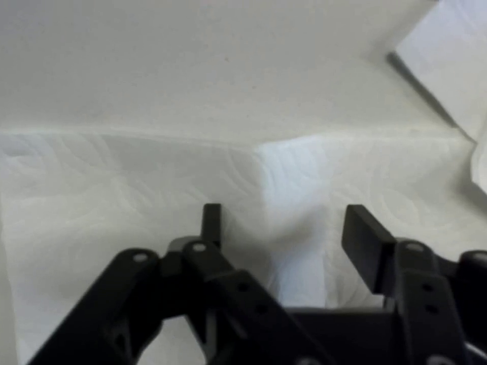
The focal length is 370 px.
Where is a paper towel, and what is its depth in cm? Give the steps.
Position in the image: (104, 193)
Opposite edges: (5, 248), (473, 185)
Apparent size = sqrt((473 - 5)^2 + (248 - 185)^2) = 472 px
Physical size: about 23.0 cm
Depth = focal length * physical size / apparent size = 370 * 23.0 / 472 = 18.0 cm
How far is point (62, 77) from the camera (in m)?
0.16
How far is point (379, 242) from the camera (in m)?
0.13
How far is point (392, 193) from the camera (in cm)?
17.8
